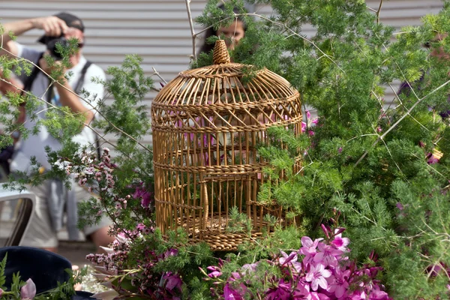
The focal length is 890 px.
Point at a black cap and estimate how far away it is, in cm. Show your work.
Position in the image: (69, 22)
Edge pixels: (37, 40), (78, 17)
Span in the image = sqrt((78 - 37)**2 + (40 - 17)**2) = 47 px
Real span ~ 22.1 cm
Distance = focal length * real span / span in the image = 890 * 22.1 / 47 = 418.5 cm
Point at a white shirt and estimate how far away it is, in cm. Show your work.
Position in the image: (39, 91)
Edge pixels: (25, 169), (81, 57)
Span in the image = sqrt((81 - 25)**2 + (169 - 57)**2) = 125 px
Real span ~ 56.4 cm
Distance = focal length * real span / span in the image = 890 * 56.4 / 125 = 401.6 cm
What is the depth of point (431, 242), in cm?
198.7
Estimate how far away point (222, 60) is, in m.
2.347
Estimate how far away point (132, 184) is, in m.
2.526
